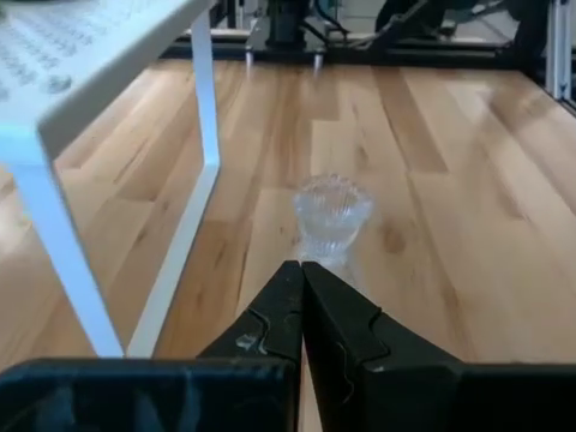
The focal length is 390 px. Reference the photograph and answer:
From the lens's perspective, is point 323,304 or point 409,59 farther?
point 409,59

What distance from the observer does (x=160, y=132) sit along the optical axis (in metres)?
0.424

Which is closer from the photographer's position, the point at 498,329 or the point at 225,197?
the point at 498,329

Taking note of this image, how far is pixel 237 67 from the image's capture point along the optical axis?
59.4cm

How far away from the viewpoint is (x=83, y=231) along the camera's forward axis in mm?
296

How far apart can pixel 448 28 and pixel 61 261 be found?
749mm

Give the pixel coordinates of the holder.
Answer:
[331, 221]

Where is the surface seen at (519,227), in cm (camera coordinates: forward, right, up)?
(31.6, 18.2, -0.9)

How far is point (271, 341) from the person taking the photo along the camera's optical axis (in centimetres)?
6.3

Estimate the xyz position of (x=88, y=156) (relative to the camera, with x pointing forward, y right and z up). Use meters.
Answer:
(0.381, -0.202, 0.060)

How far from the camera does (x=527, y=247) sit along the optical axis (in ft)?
0.977

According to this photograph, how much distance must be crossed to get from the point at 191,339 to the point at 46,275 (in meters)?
0.119

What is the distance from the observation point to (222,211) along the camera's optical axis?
1.048 feet

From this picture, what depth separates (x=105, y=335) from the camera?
16.4 centimetres

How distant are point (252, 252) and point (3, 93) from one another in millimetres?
189

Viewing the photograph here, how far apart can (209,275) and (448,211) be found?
0.202 meters

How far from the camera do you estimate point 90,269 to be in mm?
145

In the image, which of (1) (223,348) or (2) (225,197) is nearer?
(1) (223,348)
